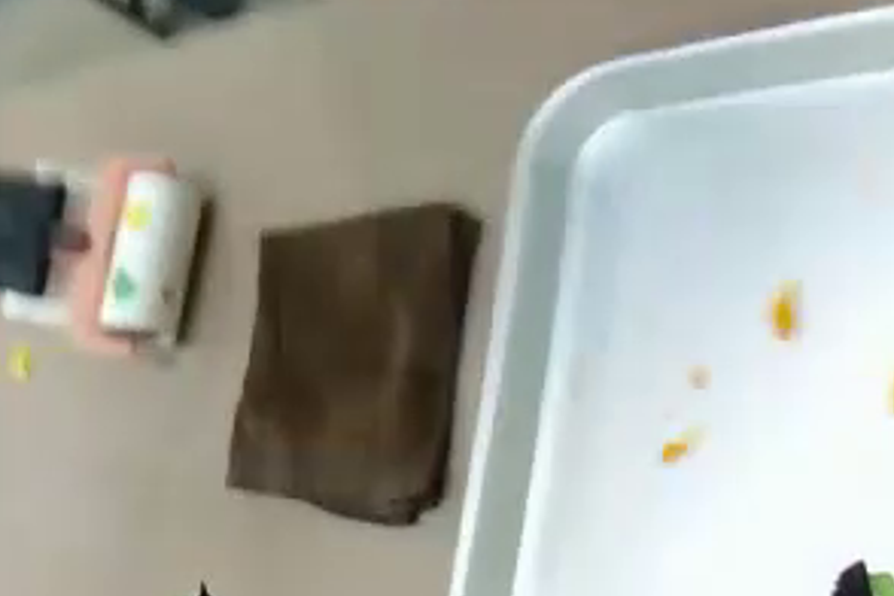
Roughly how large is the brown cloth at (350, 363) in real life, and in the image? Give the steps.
Physical span ≈ 16.0 cm
Edge pixels: (330, 509), (372, 214)
Span in pixels = √((372 - 330)² + (509 - 214)²) = 298 px
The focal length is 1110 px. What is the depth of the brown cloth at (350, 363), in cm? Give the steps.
Depth = focal length · physical span / span in pixels = 1110 · 16.0 / 298 = 59.6 cm
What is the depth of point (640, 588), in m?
0.43
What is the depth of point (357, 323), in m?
0.58
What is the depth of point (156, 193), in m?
0.70
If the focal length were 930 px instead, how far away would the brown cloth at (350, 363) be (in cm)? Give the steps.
Depth = focal length · physical span / span in pixels = 930 · 16.0 / 298 = 49.9 cm
